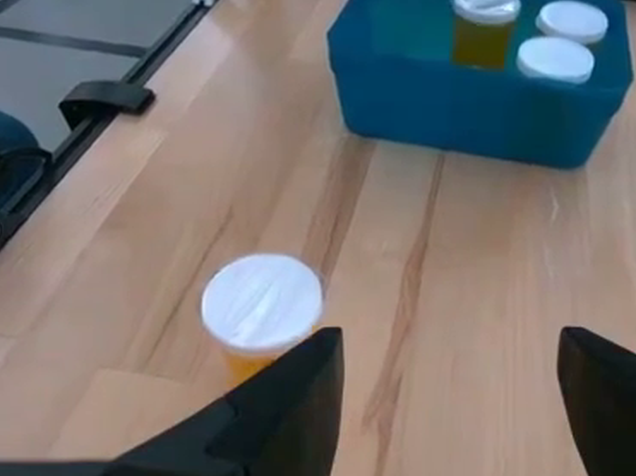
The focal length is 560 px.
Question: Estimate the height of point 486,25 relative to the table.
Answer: Relative to the table, the height of point 486,25 is 5.9cm.

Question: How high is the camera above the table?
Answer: The lens's height over the table is 23.7cm.

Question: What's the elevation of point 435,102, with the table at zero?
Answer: Point 435,102 is 3.8cm above the table.

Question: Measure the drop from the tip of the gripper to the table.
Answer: The tool tip's height over the table is 14.3cm.

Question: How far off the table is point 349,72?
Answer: Measured up from the table, point 349,72 is at 5.0cm.

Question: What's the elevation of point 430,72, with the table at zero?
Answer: Measured up from the table, point 430,72 is at 5.9cm.

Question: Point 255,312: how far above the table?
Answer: Point 255,312 is 6.6cm above the table.

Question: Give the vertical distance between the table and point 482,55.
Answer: Relative to the table, the height of point 482,55 is 3.8cm.

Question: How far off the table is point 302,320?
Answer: Measured up from the table, point 302,320 is at 6.5cm.

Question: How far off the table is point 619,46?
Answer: Relative to the table, the height of point 619,46 is 6.6cm.

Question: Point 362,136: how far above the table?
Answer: Measured up from the table, point 362,136 is at 0.0cm.

